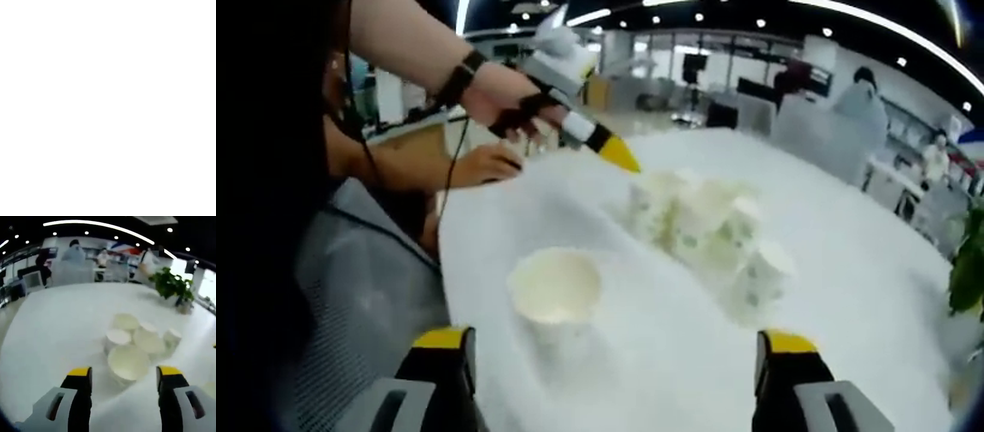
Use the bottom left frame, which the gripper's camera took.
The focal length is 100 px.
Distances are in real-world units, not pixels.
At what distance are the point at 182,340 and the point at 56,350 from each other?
48.2 centimetres

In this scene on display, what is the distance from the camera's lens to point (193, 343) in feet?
1.010

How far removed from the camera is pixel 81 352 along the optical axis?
0.253 metres

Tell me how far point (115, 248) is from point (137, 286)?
14.956 ft

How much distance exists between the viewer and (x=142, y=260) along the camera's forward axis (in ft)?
3.610

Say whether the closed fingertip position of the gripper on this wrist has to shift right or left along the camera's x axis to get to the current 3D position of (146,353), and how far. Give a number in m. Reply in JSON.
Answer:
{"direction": "right", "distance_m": 0.058}

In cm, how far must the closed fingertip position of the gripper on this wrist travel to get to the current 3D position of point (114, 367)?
2.7

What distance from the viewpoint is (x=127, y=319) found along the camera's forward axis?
253mm

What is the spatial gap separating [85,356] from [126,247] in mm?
5809

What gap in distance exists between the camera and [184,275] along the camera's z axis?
3.252 m

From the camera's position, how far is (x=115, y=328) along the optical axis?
22.7cm

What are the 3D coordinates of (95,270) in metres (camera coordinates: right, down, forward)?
(-0.401, -1.582, 2.514)

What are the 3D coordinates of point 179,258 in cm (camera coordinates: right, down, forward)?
(359.9, -358.4, 308.8)

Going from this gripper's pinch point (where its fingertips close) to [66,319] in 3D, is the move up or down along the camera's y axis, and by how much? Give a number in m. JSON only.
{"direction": "up", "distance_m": 0.074}

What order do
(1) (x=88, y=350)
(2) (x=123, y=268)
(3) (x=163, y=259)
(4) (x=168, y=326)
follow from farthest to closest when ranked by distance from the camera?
(3) (x=163, y=259) → (2) (x=123, y=268) → (4) (x=168, y=326) → (1) (x=88, y=350)

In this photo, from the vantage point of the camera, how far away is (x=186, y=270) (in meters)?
1.356

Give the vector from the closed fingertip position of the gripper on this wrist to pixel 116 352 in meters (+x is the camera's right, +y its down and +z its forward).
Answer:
(0.000, -0.002, 0.042)

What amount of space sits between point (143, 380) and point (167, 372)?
0.156 meters

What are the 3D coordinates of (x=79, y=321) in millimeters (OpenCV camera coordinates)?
(-116, -12, 370)

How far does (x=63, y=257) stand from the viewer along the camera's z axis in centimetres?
158.4

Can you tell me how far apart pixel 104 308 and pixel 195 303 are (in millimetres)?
1648

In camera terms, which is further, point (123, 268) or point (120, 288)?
point (123, 268)

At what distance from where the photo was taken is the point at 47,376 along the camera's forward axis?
0.174 metres

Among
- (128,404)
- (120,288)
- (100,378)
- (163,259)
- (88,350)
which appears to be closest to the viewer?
(128,404)

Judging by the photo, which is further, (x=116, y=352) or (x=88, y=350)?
(x=88, y=350)

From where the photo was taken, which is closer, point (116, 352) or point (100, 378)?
point (116, 352)

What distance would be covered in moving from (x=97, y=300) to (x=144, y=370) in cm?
48.9
